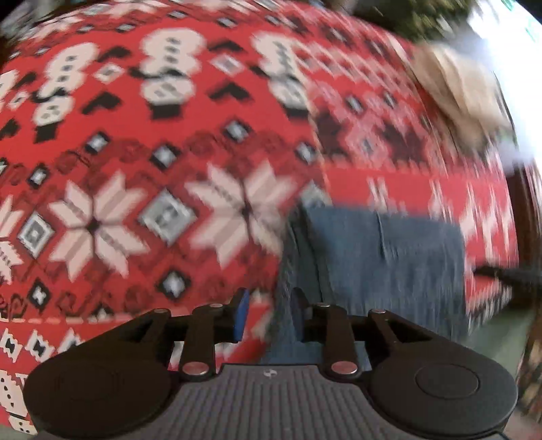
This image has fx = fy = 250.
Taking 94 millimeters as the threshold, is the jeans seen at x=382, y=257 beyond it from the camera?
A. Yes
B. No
A
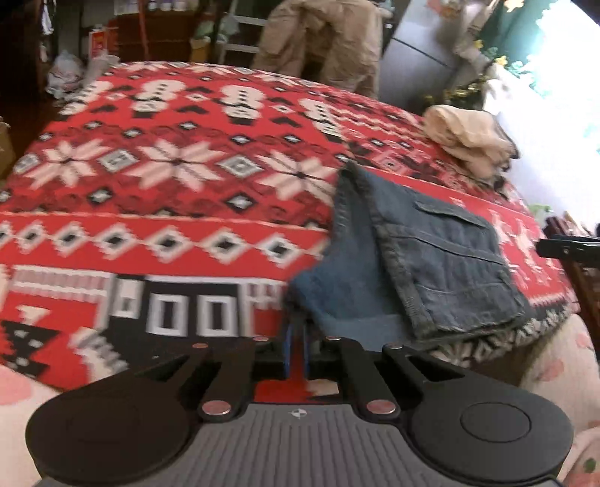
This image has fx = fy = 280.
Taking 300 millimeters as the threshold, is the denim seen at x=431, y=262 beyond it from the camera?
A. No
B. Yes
A
